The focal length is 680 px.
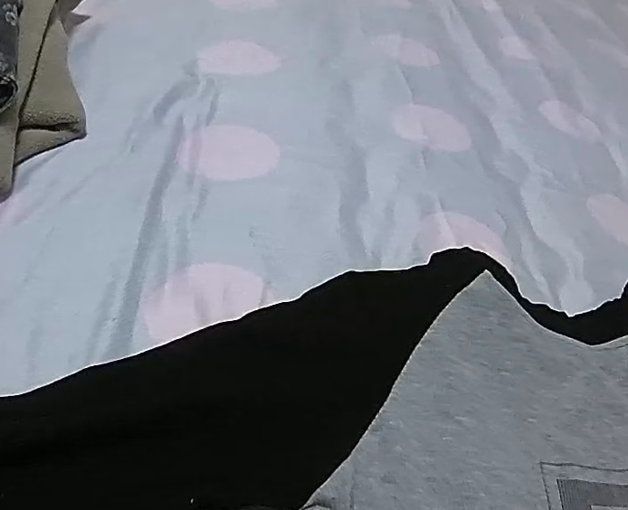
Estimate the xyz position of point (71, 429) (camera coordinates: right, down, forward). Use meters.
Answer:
(-0.110, 0.077, 0.283)

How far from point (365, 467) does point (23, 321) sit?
195 millimetres

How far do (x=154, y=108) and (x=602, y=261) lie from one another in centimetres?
36.1

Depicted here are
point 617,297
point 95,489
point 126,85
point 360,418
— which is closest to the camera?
point 95,489

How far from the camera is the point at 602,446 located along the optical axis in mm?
356

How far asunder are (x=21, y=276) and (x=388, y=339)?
20.9 cm

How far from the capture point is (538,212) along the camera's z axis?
512mm

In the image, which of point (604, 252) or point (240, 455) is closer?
point (240, 455)

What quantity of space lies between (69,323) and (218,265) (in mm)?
95

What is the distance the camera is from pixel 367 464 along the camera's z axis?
31.0cm

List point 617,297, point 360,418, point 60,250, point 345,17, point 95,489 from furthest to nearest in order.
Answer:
1. point 345,17
2. point 617,297
3. point 60,250
4. point 360,418
5. point 95,489

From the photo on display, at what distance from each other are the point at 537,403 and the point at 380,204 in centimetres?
17.7

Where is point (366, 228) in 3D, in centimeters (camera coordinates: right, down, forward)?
(3.4, -1.8, 44.6)

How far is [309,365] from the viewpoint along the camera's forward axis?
1.108 ft

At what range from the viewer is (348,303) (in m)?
0.372

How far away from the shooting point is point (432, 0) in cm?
81.3

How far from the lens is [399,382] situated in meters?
0.344

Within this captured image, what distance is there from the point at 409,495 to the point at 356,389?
61 millimetres

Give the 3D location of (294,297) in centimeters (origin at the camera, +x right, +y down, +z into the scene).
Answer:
(-1.1, 2.5, 38.5)

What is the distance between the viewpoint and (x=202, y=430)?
300mm

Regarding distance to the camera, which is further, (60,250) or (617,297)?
(617,297)

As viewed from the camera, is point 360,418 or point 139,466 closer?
point 139,466

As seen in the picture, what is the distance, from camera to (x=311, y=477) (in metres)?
0.297
